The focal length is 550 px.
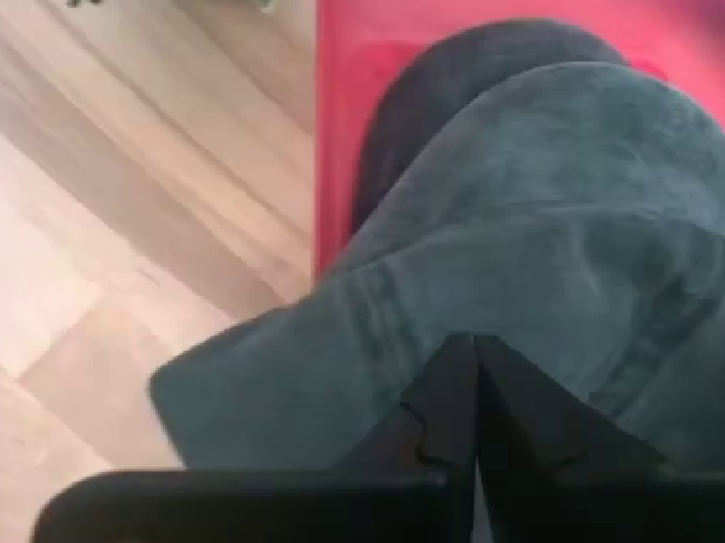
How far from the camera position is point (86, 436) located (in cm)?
23.1

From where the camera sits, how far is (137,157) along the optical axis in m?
0.245

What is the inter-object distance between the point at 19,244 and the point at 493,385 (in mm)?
225

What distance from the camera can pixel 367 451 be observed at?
0.063m

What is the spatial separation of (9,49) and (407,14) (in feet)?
0.567

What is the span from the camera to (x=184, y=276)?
240 mm

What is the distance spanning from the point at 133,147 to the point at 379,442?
219mm

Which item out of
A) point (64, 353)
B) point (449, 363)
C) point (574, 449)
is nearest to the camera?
point (574, 449)

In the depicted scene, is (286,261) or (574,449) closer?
(574,449)

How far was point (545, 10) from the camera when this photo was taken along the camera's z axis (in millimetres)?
262

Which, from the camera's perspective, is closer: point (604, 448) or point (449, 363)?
point (604, 448)

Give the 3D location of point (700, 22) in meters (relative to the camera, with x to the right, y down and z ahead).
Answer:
(0.175, -0.130, 0.263)

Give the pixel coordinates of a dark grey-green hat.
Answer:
(564, 210)

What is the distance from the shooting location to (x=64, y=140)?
24.4 centimetres

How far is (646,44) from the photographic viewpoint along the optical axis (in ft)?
0.875

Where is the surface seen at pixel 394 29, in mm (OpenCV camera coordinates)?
(15, -114, 256)

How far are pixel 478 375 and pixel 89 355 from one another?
19.7 centimetres

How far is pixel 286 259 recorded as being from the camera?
9.57 inches
